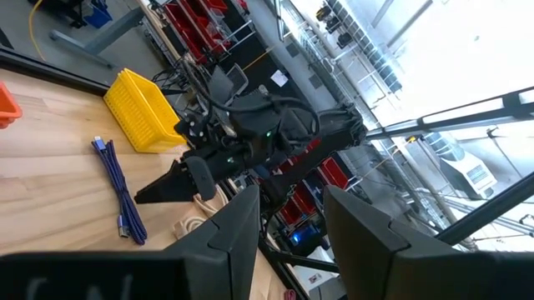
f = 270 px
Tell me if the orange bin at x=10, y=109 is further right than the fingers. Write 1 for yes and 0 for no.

0

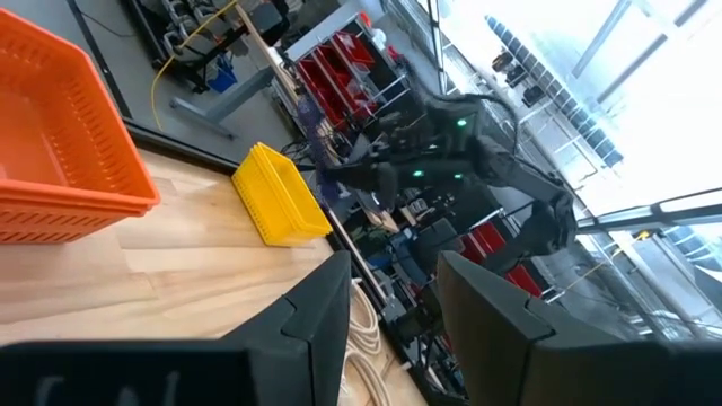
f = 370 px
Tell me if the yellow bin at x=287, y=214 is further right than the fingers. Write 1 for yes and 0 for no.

0

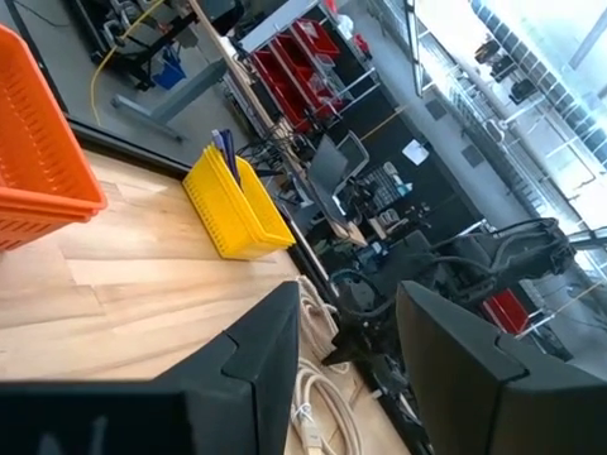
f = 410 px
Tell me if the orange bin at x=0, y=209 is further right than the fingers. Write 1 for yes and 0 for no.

0

